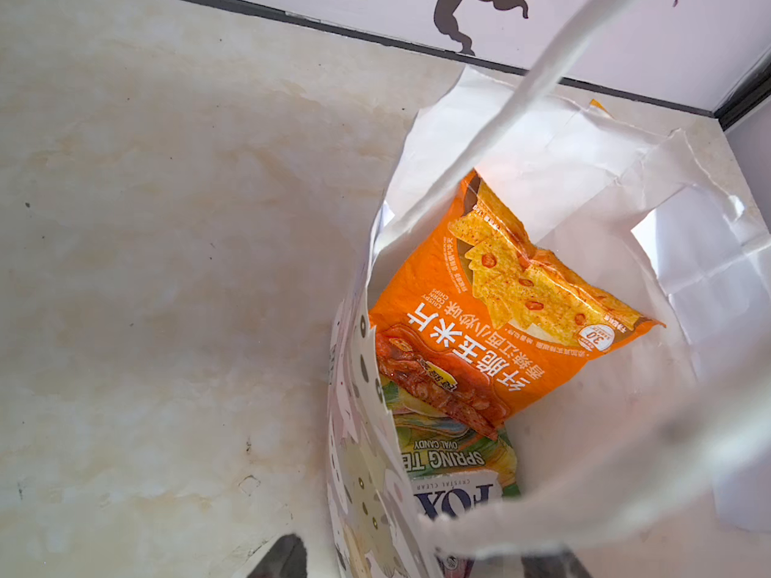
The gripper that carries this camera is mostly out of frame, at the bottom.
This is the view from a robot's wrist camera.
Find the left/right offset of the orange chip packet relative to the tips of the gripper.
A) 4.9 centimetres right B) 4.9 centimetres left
A)
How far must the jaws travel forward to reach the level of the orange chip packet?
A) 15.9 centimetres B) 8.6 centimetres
A)
